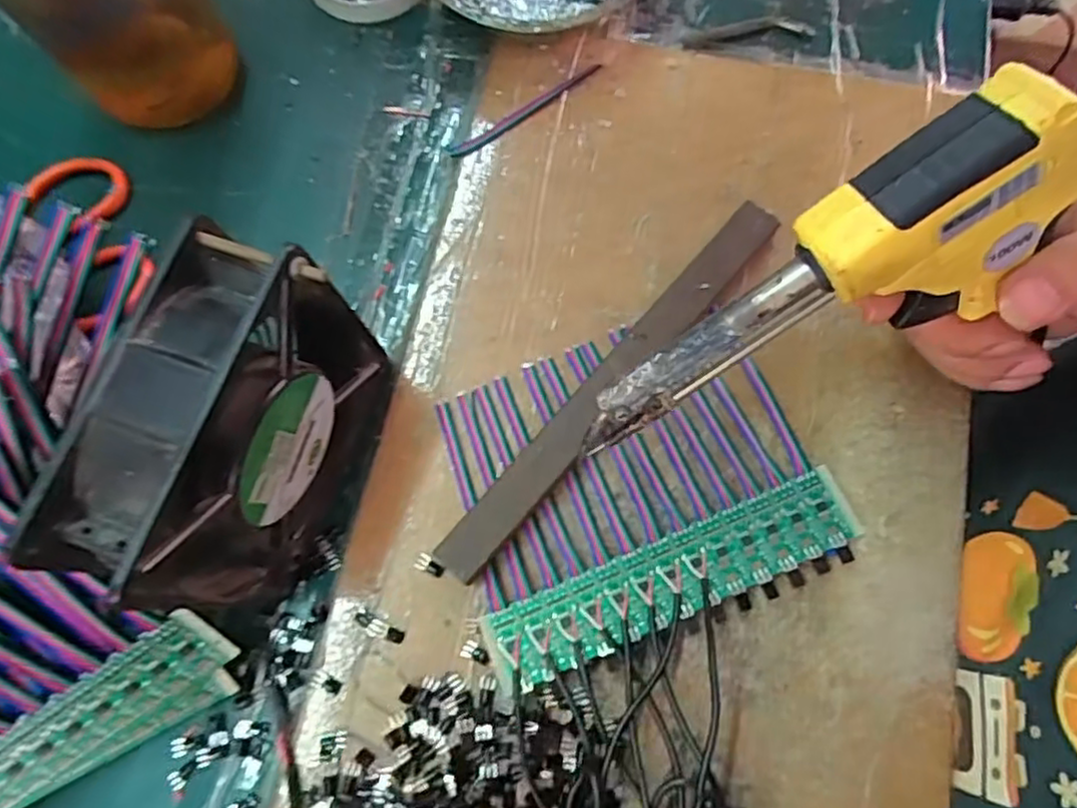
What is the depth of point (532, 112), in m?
0.365
